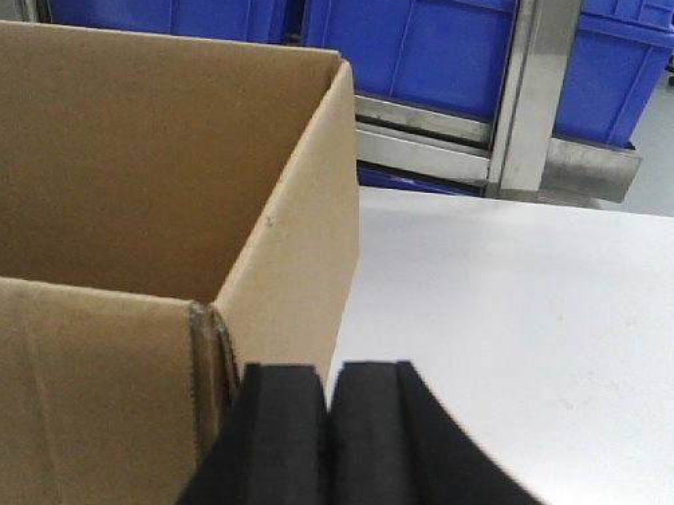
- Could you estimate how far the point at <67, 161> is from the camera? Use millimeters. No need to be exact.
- Roughly 459 mm.
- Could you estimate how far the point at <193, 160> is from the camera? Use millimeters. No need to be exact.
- Roughly 447 mm.
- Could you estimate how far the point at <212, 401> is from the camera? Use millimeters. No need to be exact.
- Roughly 189 mm.
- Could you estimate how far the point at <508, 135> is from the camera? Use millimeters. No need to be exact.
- Roughly 827 mm.
